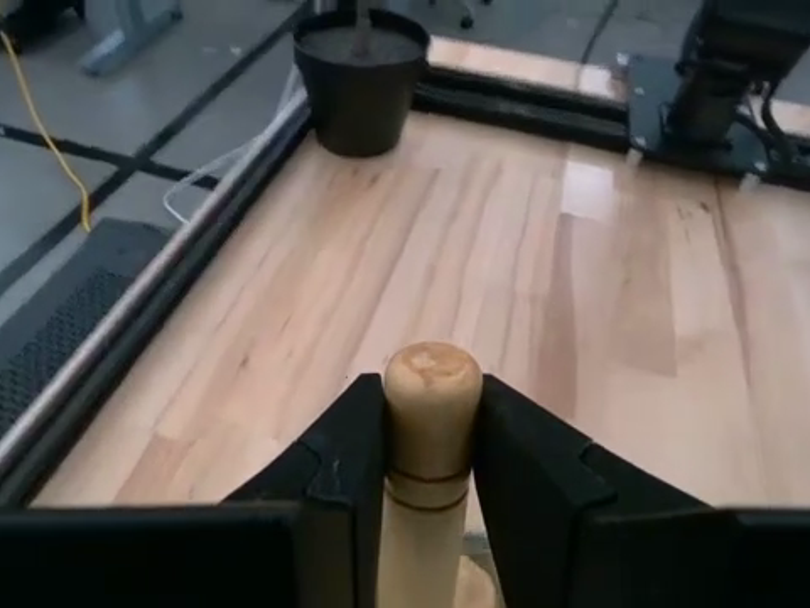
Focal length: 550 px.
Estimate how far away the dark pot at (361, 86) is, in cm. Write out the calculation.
Actual size: about 9.5 cm
Opposite edges: (304, 83), (415, 83)
Size in pixels = 415 - 304 = 111 px
Depth = focal length * actual size / size in pixels = 550 * 9.5 / 111 = 47.1 cm
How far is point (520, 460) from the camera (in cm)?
7.3
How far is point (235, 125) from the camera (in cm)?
206.5
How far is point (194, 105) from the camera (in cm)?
215.2
